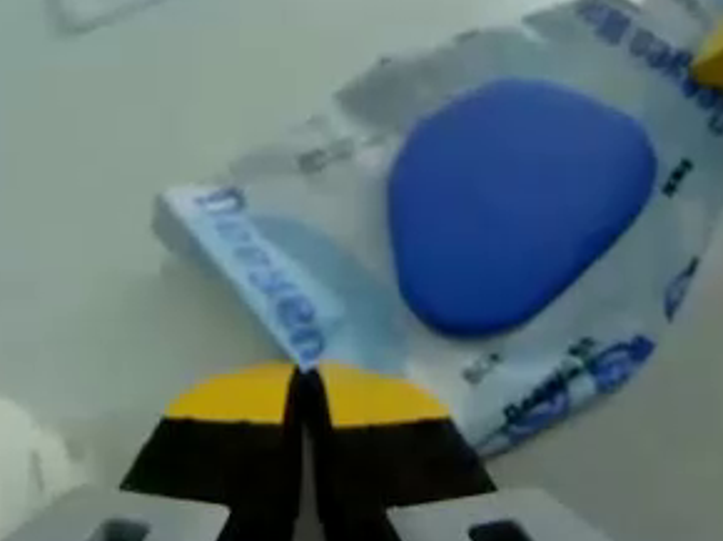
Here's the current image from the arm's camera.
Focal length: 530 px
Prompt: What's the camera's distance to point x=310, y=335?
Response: 13.0 cm from the camera.

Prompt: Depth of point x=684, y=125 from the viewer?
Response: Roughly 18.3 cm from the viewpoint.

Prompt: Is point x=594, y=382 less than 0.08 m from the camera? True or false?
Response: false

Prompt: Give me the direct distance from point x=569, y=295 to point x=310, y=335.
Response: Approximately 8.1 cm.

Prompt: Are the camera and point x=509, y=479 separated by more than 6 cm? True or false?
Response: true

